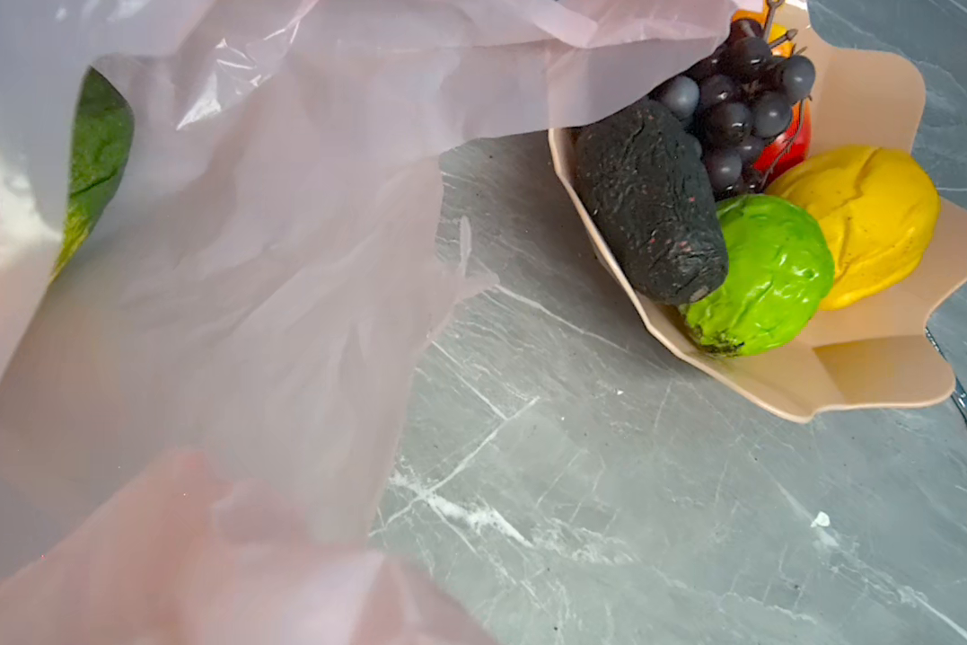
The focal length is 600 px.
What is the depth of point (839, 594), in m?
0.306
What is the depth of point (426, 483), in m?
0.258
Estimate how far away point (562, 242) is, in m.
0.315
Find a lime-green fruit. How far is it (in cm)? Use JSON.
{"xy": [760, 308], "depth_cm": 25.9}
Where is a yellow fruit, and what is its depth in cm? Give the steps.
Pixel: (868, 192)
Edges: (834, 149), (893, 283)
Span in the image = √((893 - 834)² + (283 - 149)²) = 146 px
Physical span ≈ 6.8 cm
Depth = focal length · physical span / span in the image = 600 · 6.8 / 146 = 27.9 cm
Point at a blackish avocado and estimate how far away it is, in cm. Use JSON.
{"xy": [641, 178], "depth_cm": 25.3}
